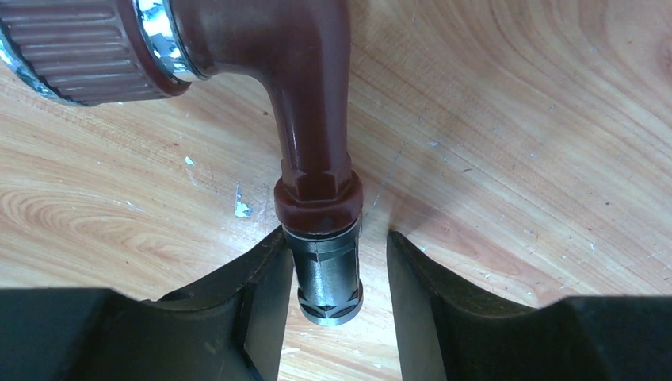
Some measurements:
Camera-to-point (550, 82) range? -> about 102 mm
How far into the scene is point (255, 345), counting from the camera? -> about 85 mm
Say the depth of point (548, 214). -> about 138 mm
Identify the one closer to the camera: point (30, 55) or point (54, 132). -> point (30, 55)
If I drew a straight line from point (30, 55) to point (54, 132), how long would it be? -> about 74 mm
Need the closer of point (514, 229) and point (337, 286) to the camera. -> point (337, 286)
